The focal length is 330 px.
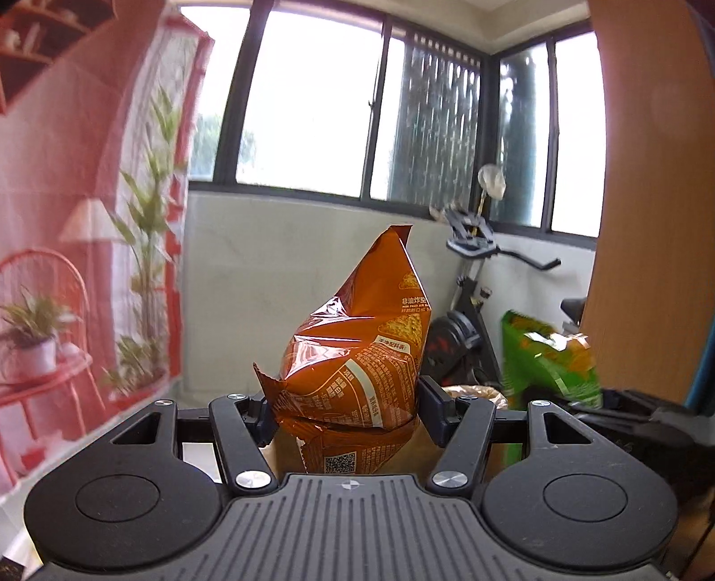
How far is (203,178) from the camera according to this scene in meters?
1.403

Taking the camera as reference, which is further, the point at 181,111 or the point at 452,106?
the point at 452,106

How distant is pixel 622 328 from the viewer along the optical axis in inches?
17.78

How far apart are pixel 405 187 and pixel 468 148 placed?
50.8 centimetres

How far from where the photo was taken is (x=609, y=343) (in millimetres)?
476

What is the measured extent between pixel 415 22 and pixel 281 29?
0.815 meters

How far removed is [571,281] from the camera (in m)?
1.069

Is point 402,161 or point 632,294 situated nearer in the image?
point 632,294

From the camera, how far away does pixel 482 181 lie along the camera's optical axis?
1648 millimetres

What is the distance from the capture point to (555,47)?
114.0cm

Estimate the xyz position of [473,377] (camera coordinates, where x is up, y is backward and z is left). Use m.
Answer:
(-0.307, -1.292, -0.489)

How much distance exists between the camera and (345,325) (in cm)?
13.3

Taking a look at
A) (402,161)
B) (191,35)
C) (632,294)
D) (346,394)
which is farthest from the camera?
(402,161)

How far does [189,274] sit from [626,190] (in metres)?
1.498

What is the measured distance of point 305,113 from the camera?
4.910ft

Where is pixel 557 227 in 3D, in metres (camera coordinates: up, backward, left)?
(0.349, -1.331, -0.952)

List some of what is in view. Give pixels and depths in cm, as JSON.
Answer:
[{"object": "orange snack bag", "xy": [358, 353], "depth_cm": 12.0}]

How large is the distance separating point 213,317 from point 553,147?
1786 millimetres
